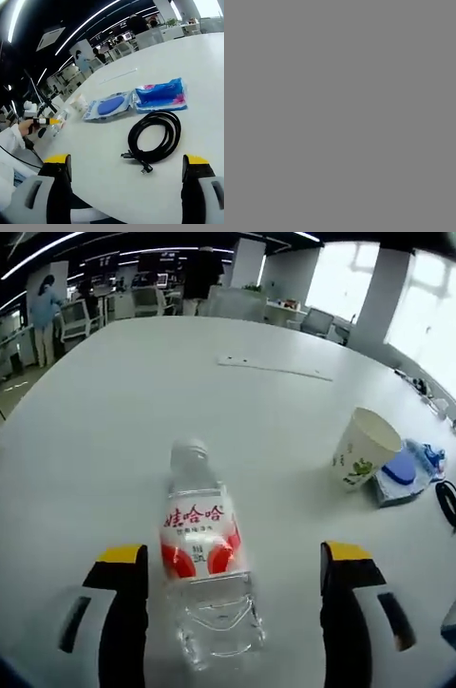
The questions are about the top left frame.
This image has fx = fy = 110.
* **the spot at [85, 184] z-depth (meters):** 0.189
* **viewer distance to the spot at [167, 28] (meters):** 2.230
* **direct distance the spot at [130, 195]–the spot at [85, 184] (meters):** 0.109
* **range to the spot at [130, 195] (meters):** 0.128
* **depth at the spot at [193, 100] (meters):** 0.183
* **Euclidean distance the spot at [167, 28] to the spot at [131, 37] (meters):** 1.295
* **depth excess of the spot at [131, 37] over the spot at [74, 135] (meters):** 2.468
